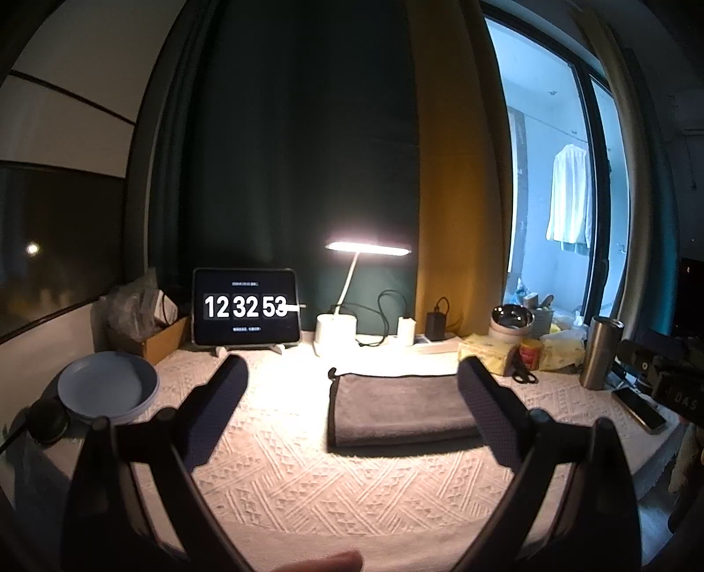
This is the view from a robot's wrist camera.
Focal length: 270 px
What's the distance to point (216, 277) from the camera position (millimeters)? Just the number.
563

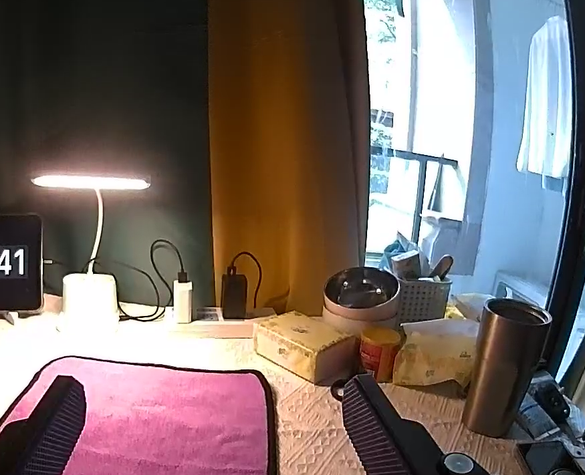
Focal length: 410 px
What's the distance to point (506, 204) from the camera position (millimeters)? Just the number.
2334

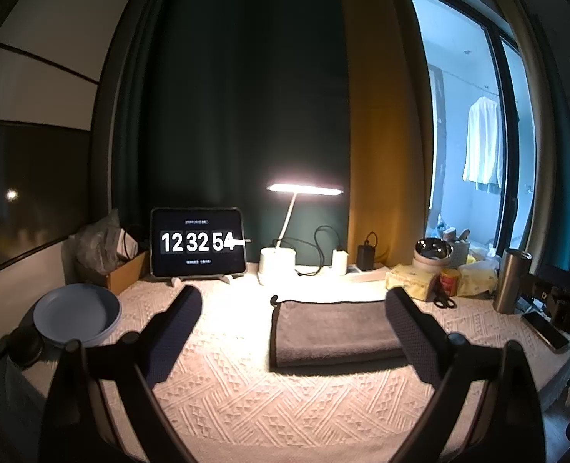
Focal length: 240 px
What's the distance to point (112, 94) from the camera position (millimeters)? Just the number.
440

